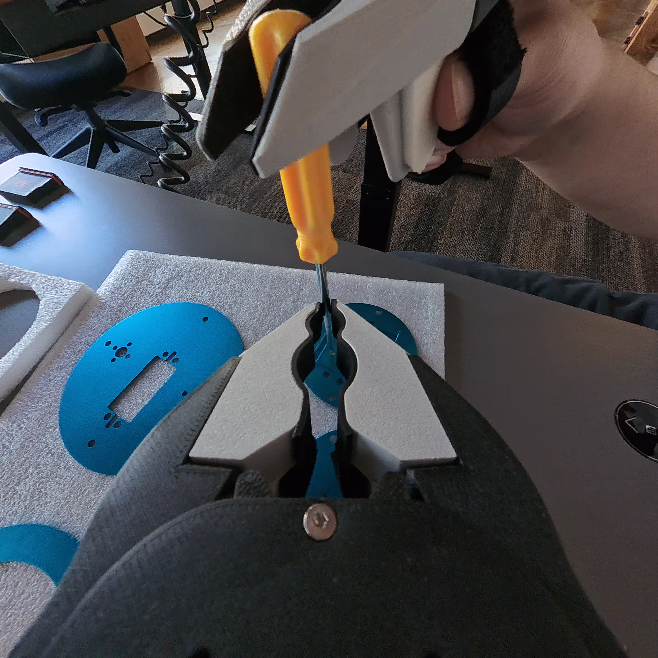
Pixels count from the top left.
[INFO] the surface at (578, 232) depth (cm): 121.3
[INFO] excess range of the surface at (160, 242) relative to the surface at (485, 313) (cm): 5.9
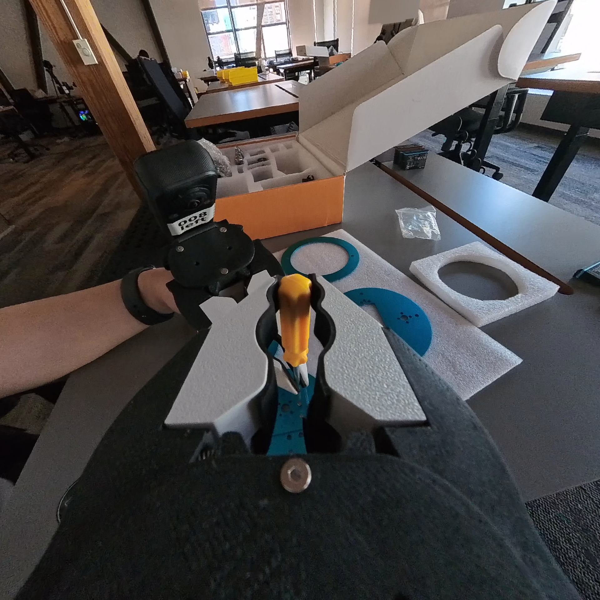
[INFO] the surface at (489, 115) depth (cm): 150.7
